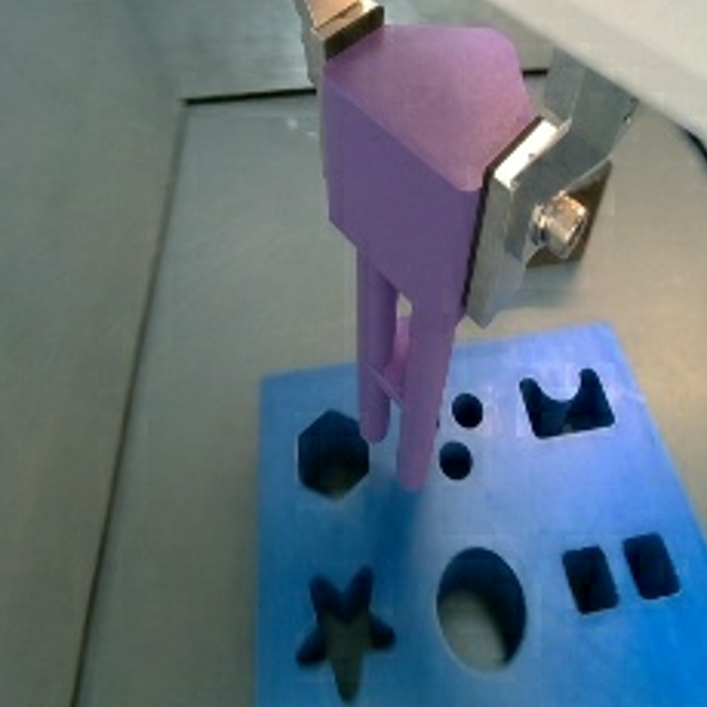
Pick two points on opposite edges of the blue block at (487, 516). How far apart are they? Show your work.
Actual size ≈ 22.5 cm
Opposite edges: (262, 516), (693, 516)
Apparent size = 693 - 262 = 431 px
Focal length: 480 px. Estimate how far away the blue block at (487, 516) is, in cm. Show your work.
Distance = focal length × actual size / apparent size = 480 × 22.5 / 431 = 25.1 cm
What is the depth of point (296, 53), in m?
0.574
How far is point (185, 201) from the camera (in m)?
0.448
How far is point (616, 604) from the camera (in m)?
0.232
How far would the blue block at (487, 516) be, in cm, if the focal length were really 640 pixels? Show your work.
Distance = focal length × actual size / apparent size = 640 × 22.5 / 431 = 33.4 cm
